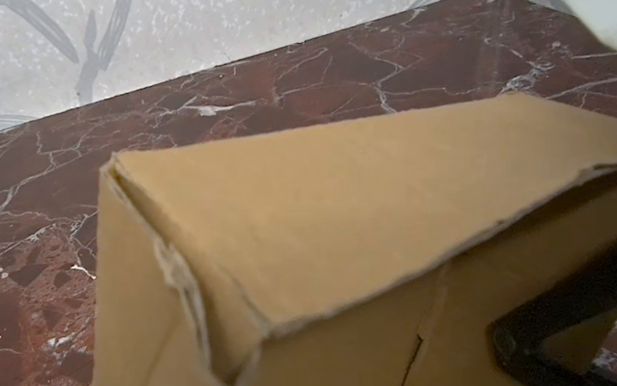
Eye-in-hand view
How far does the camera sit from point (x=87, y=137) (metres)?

0.525 metres.

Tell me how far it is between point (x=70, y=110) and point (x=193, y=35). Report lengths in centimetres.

18.9 centimetres.

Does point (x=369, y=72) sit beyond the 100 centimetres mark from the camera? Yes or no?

No.

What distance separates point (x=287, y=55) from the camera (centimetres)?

64.9 centimetres.

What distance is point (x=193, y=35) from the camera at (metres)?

0.647 metres.

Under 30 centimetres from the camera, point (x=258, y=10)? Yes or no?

No.

